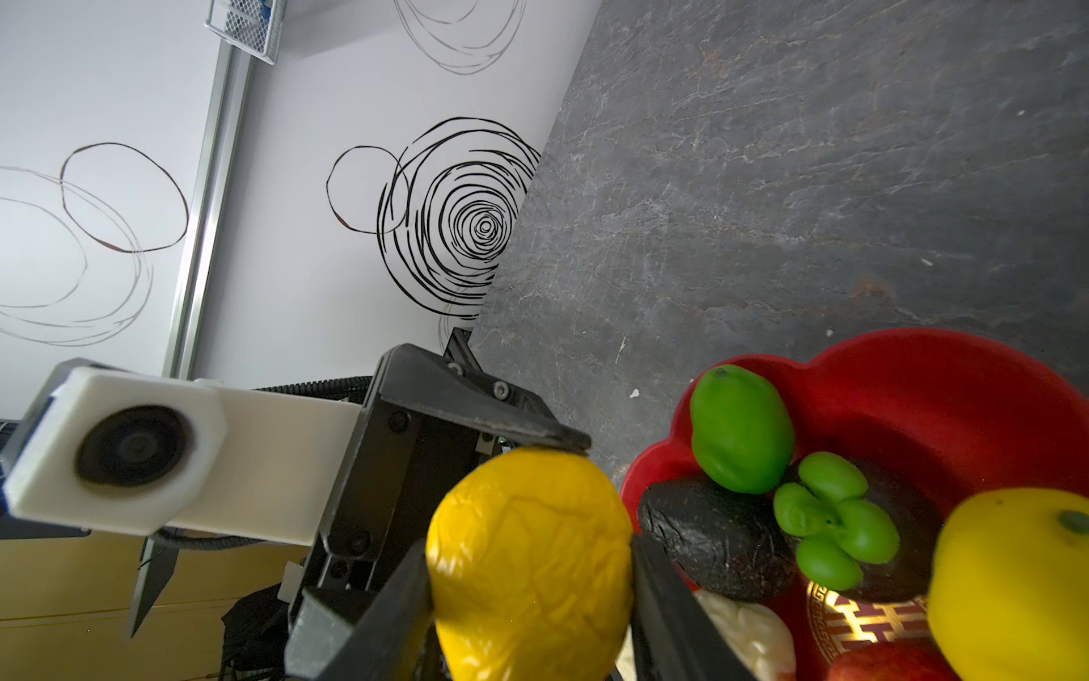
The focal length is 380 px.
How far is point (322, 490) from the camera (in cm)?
14.1
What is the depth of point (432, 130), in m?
0.58
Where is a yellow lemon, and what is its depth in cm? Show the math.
Pixel: (531, 526)
Opposite edges: (427, 564), (630, 564)
Size in the image = 630 − 427 = 203 px
Actual size ≈ 4.3 cm
Distance = focal length × actual size ÷ size in the image = 380 × 4.3 ÷ 203 = 8.0 cm
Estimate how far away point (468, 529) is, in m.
0.08
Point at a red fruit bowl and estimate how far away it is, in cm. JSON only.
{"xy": [943, 405], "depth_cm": 16.2}
